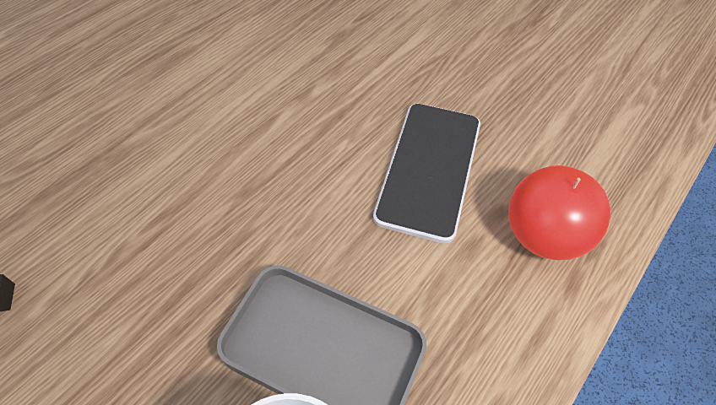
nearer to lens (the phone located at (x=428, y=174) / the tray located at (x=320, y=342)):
The tray
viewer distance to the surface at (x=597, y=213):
382 mm
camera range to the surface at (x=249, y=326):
393 mm
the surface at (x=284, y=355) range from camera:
381 mm
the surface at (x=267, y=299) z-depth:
406 mm
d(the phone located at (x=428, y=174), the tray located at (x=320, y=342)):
183 mm
